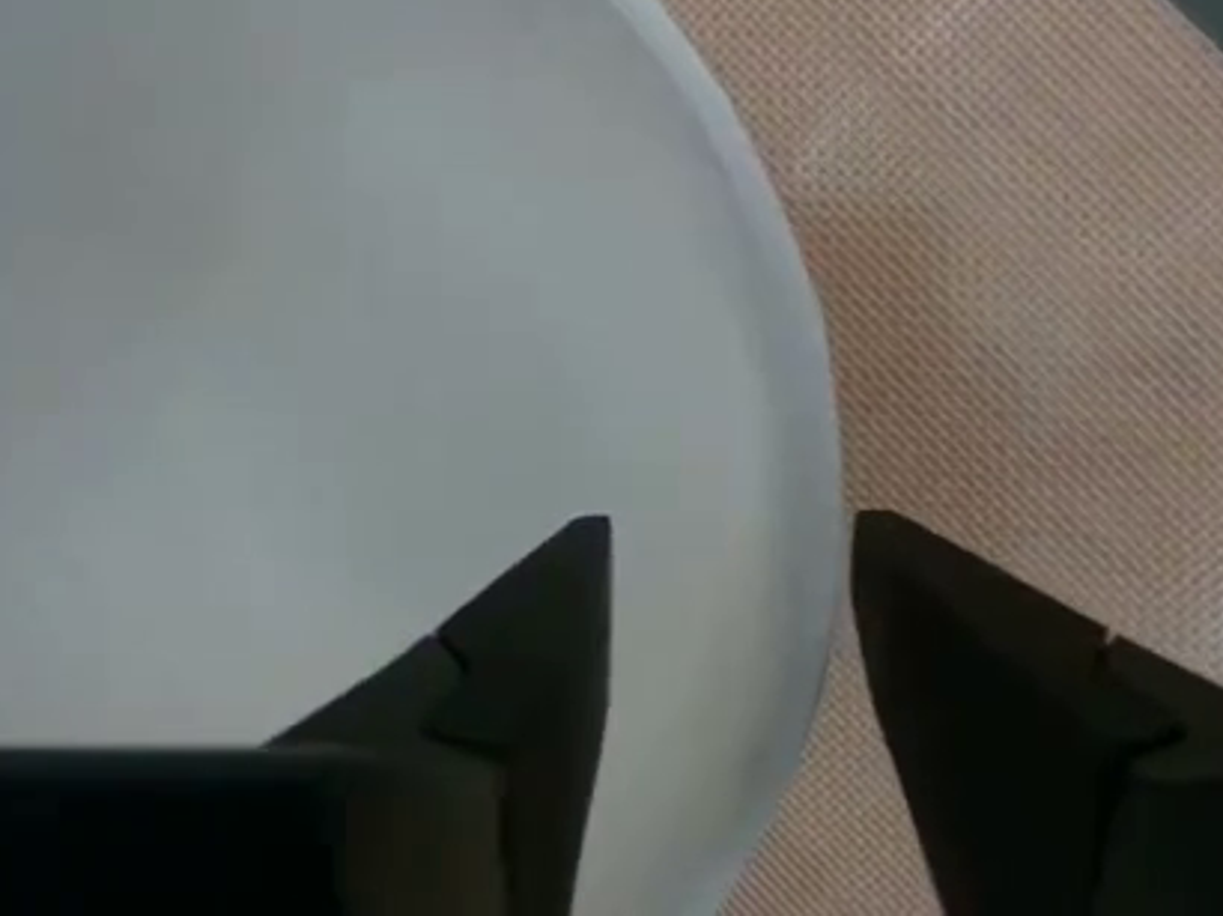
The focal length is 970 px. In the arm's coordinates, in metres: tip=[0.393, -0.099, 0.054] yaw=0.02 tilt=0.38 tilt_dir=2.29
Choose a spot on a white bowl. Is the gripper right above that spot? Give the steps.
White bowl: pixel (246, 275)
Spot straight below the gripper: (768, 490)
Error right in the image ~ -0.093 m
Error up in the image ~ 0.032 m
Image right, in the arm's axes = (cos(yaw), sin(yaw)) = (cos(0.02), sin(0.02)) = (1.000, 0.020)
Image up, in the arm's axes = (-sin(yaw), cos(yaw)) = (-0.020, 1.000)
Move = error right * image right + error up * image up = -0.093 * (1.000, 0.020) + 0.032 * (-0.020, 1.000) = (-0.094, 0.030) m
Goal = tip + move = (0.393, -0.099) + (-0.094, 0.030) = (0.299, -0.069) m
Distance to move = sqrt((-0.094)**2 + 0.030**2) = 0.099 m
Lined up (within 0.02 m)? 0.099 >= 0.02, so no
